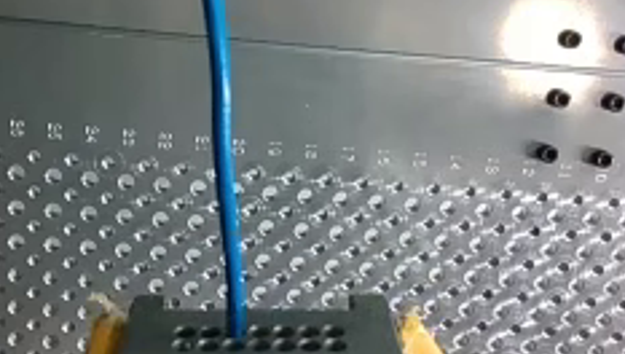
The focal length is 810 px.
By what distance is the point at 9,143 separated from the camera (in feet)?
1.407

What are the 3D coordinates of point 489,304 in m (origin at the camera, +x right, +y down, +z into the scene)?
(0.102, 0.074, 0.475)

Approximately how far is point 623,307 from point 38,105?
1.151ft

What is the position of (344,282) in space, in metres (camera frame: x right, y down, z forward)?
(0.019, 0.061, 0.468)

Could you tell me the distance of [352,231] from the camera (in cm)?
45.7

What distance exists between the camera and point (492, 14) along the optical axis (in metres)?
0.435

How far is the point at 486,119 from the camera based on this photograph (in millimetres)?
448

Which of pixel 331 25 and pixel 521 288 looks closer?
pixel 331 25

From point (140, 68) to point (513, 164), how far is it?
209mm

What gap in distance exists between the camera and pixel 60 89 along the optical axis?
0.425 meters

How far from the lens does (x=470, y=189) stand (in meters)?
0.460

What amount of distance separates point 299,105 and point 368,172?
0.177 feet

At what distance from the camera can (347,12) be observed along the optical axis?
428 mm

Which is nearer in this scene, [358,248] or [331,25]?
[331,25]

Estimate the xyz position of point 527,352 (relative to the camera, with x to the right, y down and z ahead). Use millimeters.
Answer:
(126, 104, 485)

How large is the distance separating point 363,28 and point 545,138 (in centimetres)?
11.7

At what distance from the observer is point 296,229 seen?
0.457m

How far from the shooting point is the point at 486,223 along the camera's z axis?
0.463 metres

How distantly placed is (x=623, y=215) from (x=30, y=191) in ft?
1.085

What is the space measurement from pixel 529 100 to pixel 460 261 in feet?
0.318
